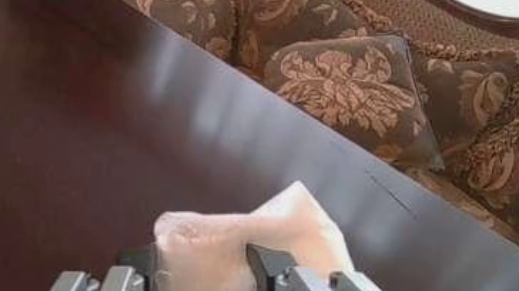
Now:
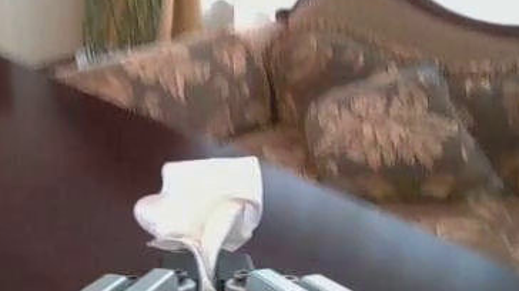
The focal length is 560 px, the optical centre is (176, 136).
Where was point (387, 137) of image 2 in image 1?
[346, 98]
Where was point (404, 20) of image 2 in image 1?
out of view
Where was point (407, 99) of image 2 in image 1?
[371, 64]
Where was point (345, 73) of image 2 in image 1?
[315, 25]
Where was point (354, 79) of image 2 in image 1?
[323, 33]
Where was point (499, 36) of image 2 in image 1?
[470, 21]
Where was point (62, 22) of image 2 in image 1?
out of view
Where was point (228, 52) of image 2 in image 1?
out of view
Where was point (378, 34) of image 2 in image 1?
out of view
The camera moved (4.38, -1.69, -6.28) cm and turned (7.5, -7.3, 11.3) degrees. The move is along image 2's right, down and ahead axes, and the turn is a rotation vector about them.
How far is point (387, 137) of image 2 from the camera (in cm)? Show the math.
Same point in image 1: (346, 98)
Lens distortion: small
Corrected for the turn = (346, 98) rotated by (-7.5, 7.3, -11.3) degrees = (422, 130)
Shift in x = 422 - 387 = 35 px
Pixels from centre = 422 - 176 = 246 px
Depth = (focal length · move right - pixels from centre · move ahead) / shift = (560 · 4.38 - 246 · (-6.28)) / 35 = (2452.8 - (-1544.88)) / 35 = 3997.68 / 35 = 114.2 cm
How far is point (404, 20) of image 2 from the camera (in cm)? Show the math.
Same point in image 1: out of view, so can't triangulate
Depth by eye ≈ 149.2 cm
